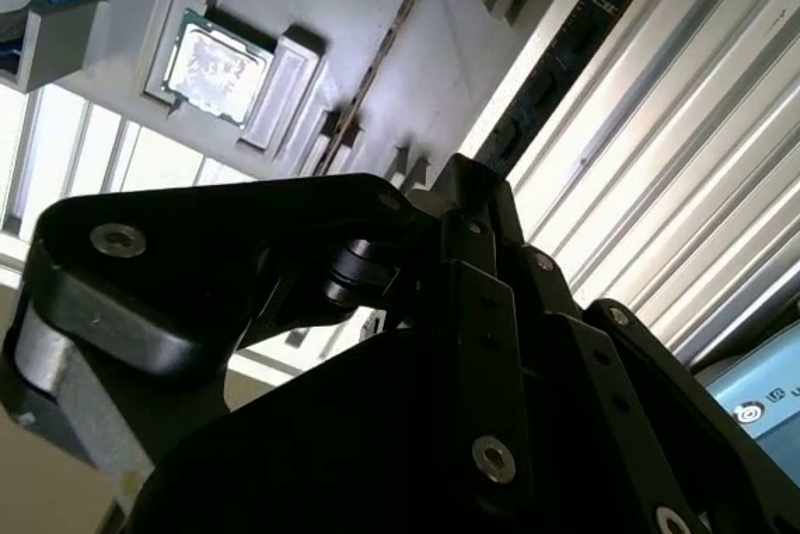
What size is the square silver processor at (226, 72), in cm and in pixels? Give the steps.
True size: about 3.7 cm
Opposite edges: (172, 51), (261, 86)
Size in the image = sqrt((261 - 172)^2 + (86 - 51)^2) = 96 px
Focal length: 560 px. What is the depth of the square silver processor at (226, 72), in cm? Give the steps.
Depth = focal length * true size / size in the image = 560 * 3.7 / 96 = 21.6 cm
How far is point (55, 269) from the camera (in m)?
0.066
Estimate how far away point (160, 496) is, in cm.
5.2
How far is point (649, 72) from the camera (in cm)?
24.9
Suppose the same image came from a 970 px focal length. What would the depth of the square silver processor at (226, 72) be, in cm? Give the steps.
Depth = focal length * true size / size in the image = 970 * 3.7 / 96 = 37.4 cm
